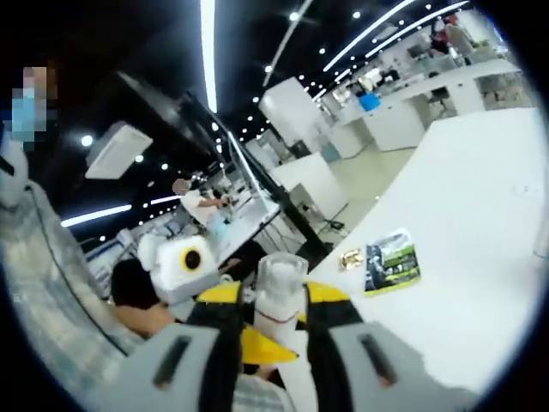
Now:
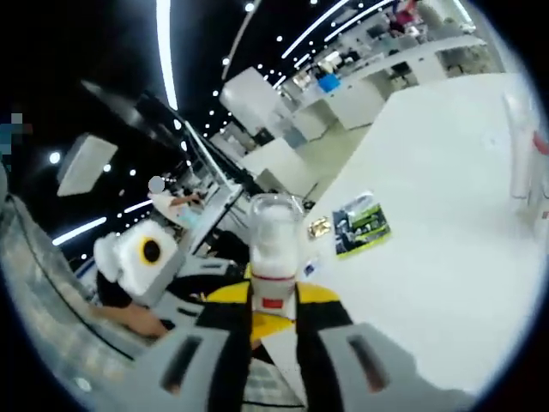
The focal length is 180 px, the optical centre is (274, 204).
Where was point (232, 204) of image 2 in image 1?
[267, 223]
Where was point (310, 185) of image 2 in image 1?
[340, 205]
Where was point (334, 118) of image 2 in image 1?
[371, 139]
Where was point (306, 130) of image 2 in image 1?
[342, 148]
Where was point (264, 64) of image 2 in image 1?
[306, 76]
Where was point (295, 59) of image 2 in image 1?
[336, 73]
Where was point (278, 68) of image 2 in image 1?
[319, 80]
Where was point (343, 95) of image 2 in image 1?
[382, 116]
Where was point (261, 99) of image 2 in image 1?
[300, 111]
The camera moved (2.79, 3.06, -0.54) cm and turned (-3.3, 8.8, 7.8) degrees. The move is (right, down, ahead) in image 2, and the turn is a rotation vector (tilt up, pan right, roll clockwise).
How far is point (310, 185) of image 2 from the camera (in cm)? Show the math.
In image 1: (340, 205)
Lens distortion: small
Without the rotation = (340, 205) rotated by (3.3, -8.8, -7.8) degrees = (309, 188)
Shift in y = 188 - 185 = 3 px, too small to triangulate
Estimated depth ~ 213.4 cm
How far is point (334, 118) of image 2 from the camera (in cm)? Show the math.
In image 1: (371, 139)
Lens distortion: too large to triangulate
Estimated depth ~ 336.6 cm
